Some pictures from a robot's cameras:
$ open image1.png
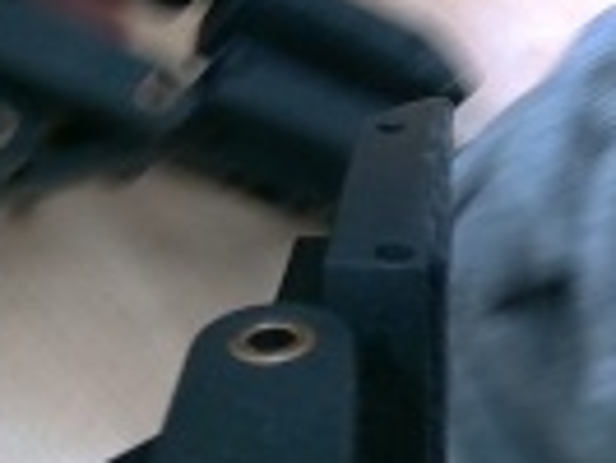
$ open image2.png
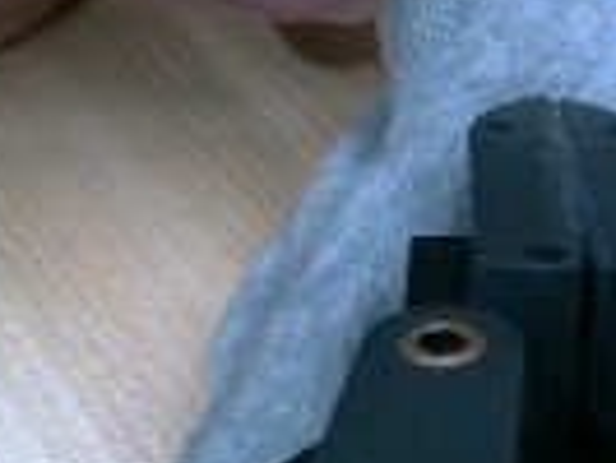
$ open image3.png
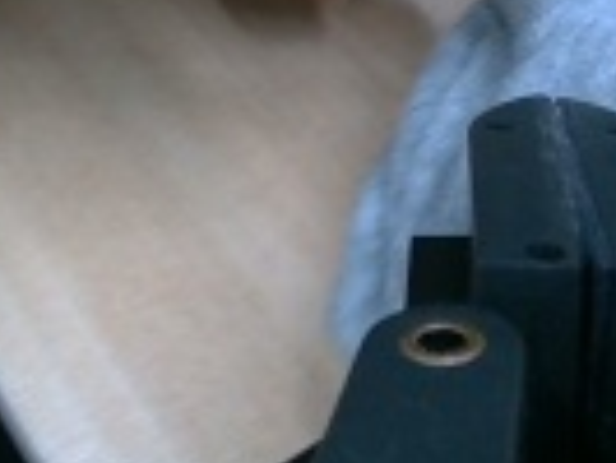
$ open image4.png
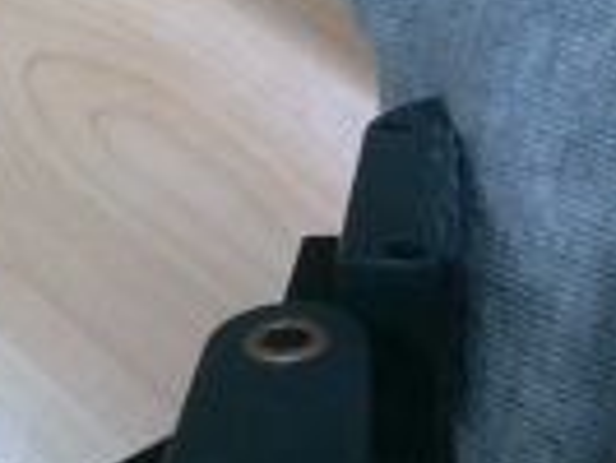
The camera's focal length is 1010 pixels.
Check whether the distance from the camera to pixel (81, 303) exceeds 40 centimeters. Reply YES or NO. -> NO
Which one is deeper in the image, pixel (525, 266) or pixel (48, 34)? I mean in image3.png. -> It's pixel (48, 34).
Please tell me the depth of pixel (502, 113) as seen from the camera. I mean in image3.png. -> Estimated at 9.2 centimeters.
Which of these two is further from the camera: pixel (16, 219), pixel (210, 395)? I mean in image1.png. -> Farther: pixel (16, 219)
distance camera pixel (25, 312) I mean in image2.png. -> About 14.1 centimeters from the camera.
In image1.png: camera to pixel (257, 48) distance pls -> The camera is 15.4 centimeters from pixel (257, 48).
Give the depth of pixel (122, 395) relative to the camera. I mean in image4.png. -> Looks like 20.5 centimeters.
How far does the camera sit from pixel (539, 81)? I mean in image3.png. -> I'd estimate 9.8 centimeters.
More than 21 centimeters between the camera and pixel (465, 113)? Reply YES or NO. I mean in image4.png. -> NO
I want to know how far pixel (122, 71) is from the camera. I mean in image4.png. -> Looks like 23.0 centimeters.
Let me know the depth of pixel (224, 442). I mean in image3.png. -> That's 12.2 centimeters.
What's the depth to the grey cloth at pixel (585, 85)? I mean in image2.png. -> Looks like 9.2 centimeters.
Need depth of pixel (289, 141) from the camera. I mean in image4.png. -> 21.8 centimeters, roughly.
